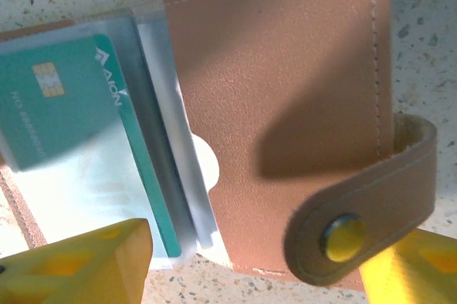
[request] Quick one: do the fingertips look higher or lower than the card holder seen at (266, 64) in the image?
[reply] lower
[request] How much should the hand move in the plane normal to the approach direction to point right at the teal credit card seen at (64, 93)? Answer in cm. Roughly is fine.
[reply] left 6, up 4
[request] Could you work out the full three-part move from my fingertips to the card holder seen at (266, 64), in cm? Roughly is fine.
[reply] right 0, up 5, forward 0
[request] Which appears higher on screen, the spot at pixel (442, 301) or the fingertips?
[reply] the fingertips
